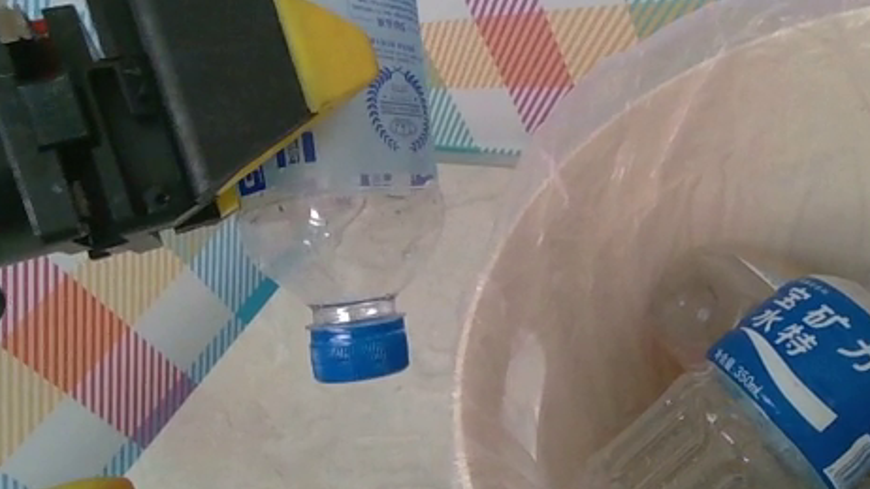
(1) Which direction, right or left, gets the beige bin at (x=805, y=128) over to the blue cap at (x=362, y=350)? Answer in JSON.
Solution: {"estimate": "left"}
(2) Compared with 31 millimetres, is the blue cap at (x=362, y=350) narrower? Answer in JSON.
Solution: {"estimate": true}
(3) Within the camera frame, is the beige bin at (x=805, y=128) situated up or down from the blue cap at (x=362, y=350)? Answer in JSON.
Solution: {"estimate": "up"}
